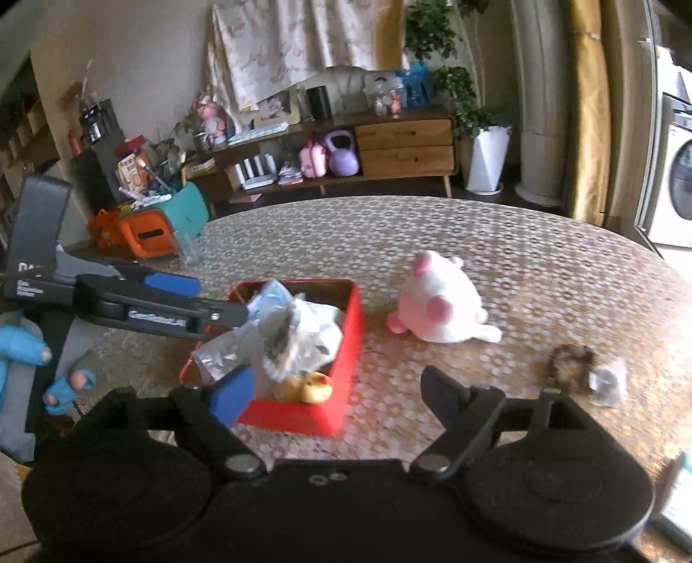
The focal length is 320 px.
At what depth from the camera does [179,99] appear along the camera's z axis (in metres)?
1.812

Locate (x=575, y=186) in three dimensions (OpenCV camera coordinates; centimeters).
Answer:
(114.0, -53.2, 119.1)

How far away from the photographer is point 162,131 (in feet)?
6.586

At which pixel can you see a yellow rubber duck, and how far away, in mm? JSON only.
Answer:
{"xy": [309, 388], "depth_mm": 267}

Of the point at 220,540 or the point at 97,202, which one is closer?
the point at 220,540

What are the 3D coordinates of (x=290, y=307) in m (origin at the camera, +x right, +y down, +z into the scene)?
(-0.053, 0.012, 0.335)

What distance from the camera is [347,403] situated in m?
0.344

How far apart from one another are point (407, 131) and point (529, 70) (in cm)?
75.4

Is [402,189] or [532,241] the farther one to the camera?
[402,189]

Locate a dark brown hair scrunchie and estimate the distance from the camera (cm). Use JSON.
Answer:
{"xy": [571, 364], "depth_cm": 29.8}

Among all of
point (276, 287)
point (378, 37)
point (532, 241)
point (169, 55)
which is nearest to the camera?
point (276, 287)

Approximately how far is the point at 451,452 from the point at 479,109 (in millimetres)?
1794

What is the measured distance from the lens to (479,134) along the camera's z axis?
1.377 m

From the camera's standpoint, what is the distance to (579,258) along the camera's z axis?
44.3 cm

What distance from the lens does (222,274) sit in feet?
2.001

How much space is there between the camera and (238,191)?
198.1 centimetres

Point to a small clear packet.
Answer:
(608, 381)

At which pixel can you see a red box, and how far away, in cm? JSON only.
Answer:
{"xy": [350, 347], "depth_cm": 36.2}

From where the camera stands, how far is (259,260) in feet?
2.035

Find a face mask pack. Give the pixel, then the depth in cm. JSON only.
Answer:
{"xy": [268, 299], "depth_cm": 40.9}

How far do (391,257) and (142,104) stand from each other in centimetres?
258.6

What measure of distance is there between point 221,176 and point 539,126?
1.904 meters
